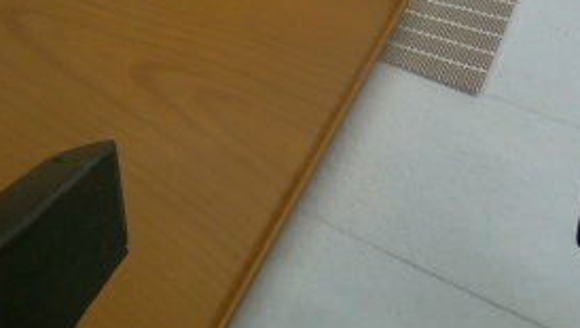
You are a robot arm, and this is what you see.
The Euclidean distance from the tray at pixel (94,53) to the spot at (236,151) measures 102 millimetres.
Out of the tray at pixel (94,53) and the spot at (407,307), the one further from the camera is the tray at pixel (94,53).
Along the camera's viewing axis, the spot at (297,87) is 223 millimetres out.
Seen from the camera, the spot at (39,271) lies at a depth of 67 millimetres.
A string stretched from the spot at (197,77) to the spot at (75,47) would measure 75 millimetres.
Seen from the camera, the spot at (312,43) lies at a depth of 234 millimetres.
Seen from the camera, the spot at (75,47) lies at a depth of 249 millimetres.
